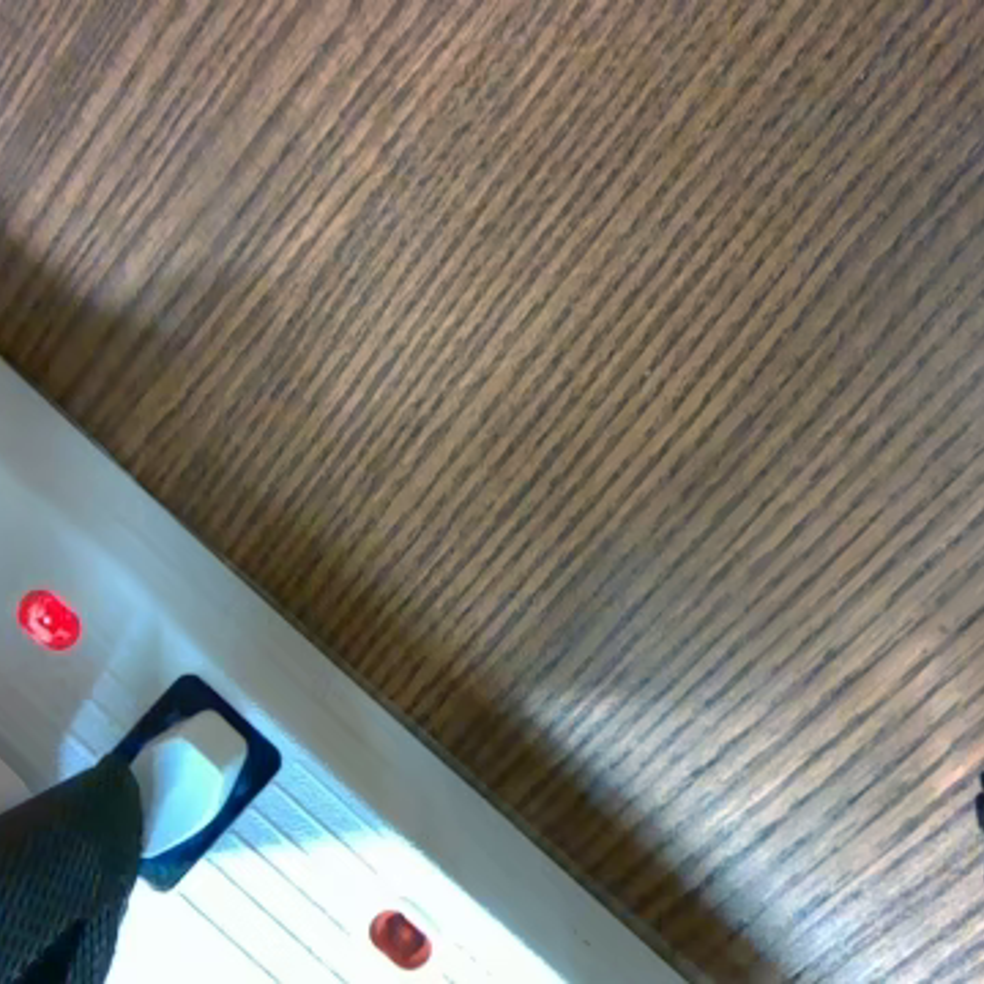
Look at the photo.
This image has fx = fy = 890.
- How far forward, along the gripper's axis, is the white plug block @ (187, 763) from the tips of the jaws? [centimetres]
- 0.6 centimetres
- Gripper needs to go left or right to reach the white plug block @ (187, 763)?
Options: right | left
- left
